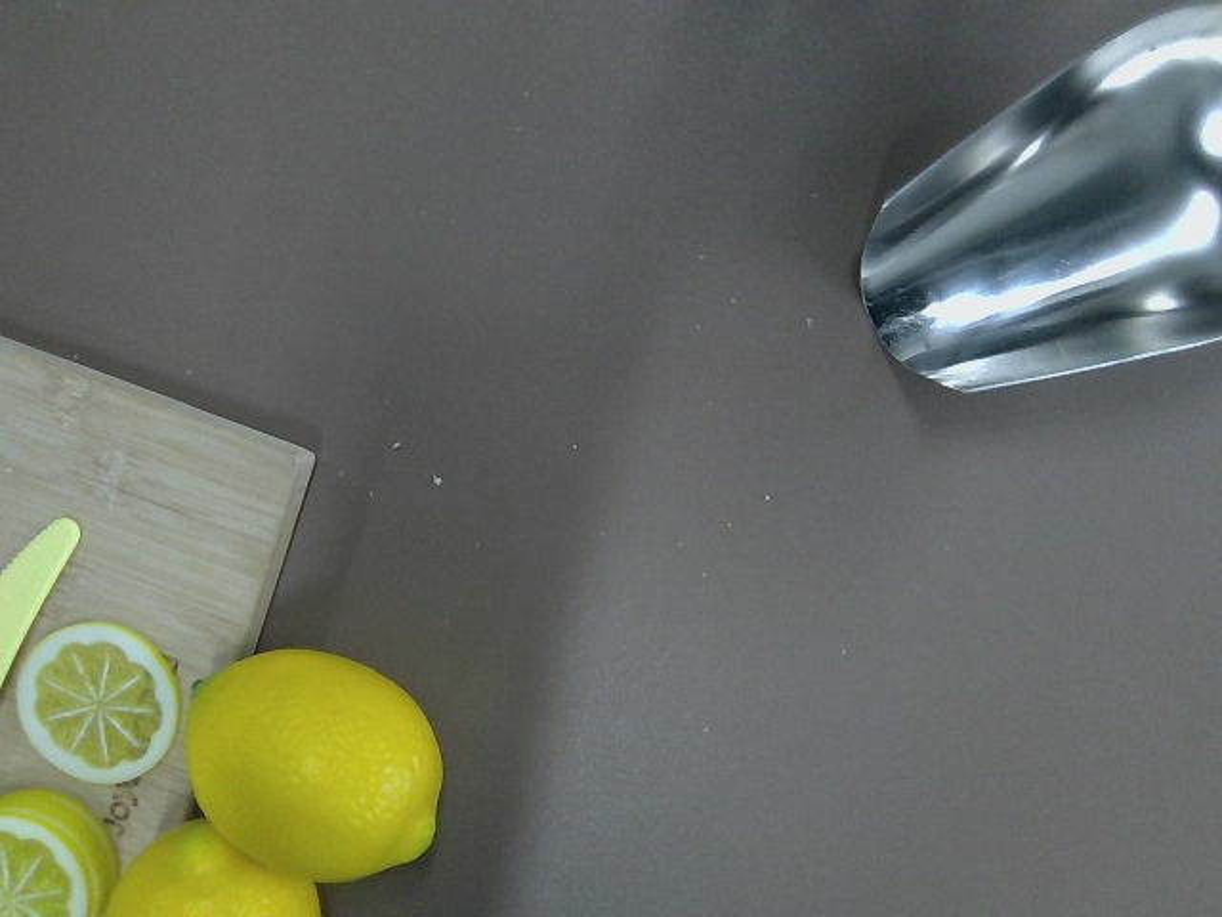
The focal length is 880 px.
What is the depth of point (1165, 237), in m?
0.279
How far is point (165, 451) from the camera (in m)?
0.310
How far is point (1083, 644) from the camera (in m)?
0.308
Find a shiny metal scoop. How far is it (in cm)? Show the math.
Location: (1054, 249)
Edges: (1029, 94), (1089, 368)
Span in pixels = sqrt((1089 - 1029)^2 + (368 - 94)^2) = 280 px
Physical span ≈ 9.1 cm
Depth = focal length * physical span / span in pixels = 880 * 9.1 / 280 = 28.6 cm
